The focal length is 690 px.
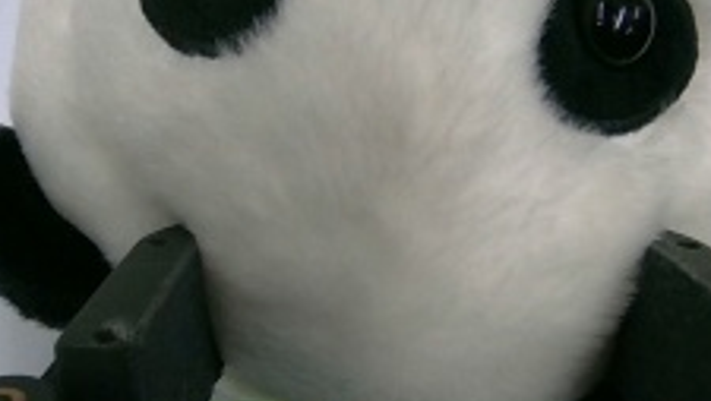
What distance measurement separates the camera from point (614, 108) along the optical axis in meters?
0.082

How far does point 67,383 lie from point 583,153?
0.060 metres

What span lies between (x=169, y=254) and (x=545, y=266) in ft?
0.144

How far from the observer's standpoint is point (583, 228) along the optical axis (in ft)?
0.259

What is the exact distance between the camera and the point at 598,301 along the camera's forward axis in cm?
8.2

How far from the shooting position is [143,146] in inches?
3.30

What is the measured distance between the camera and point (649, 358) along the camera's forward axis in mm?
80

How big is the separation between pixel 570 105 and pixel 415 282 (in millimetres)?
27

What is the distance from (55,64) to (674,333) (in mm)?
81

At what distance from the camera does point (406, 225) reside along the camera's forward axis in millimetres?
83

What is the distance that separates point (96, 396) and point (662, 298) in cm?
6.2

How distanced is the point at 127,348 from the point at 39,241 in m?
0.044

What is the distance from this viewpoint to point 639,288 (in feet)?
0.272

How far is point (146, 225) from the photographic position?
0.294ft

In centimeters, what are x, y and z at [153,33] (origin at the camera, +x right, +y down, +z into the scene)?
(-2.4, -2.0, 8.2)

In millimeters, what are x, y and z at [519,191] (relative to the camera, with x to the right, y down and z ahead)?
(19, -1, 81)

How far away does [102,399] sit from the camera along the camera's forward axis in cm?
6.4

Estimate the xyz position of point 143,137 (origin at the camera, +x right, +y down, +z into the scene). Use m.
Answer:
(-0.026, -0.008, 0.083)
